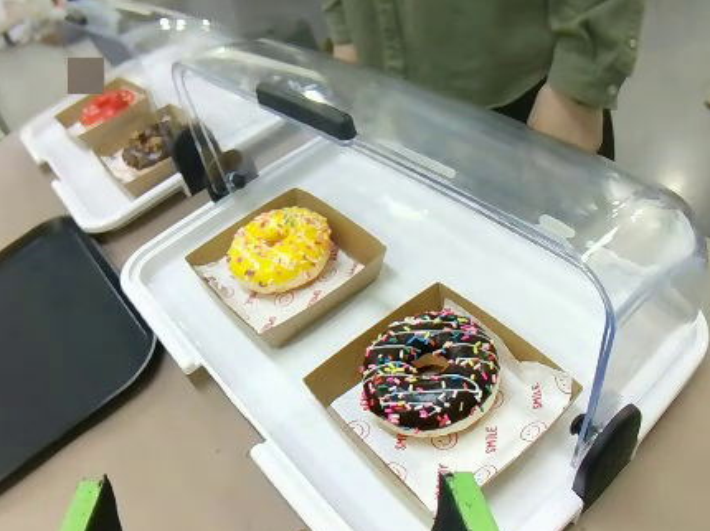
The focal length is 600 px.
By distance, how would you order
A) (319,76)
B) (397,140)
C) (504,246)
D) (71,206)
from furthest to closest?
(71,206), (504,246), (319,76), (397,140)

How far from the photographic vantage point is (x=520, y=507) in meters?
0.336

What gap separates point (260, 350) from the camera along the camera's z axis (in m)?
0.472

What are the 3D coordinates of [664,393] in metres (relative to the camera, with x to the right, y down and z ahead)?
(0.204, 0.081, 0.352)

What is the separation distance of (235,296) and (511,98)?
1.224ft

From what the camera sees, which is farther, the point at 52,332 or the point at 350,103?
the point at 52,332

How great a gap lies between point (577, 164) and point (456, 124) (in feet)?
0.231

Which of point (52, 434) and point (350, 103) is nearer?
point (350, 103)

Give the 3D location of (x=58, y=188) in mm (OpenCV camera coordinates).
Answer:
(-384, -105, 712)

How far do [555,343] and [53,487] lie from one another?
0.409 metres

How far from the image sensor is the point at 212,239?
545 millimetres

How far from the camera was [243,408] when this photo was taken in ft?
1.371

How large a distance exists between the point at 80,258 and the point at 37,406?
0.655 feet

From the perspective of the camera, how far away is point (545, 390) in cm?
38.4

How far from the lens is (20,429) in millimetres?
467

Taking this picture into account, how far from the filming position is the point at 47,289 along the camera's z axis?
601mm

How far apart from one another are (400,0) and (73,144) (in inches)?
21.29

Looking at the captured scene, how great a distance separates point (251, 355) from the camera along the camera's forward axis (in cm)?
46.9

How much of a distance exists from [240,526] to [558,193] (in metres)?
0.288

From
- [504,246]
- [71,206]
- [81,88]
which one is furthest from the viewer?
[81,88]

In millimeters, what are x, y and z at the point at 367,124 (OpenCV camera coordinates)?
(7, -77, 323)

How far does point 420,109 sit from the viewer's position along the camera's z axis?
0.341 metres
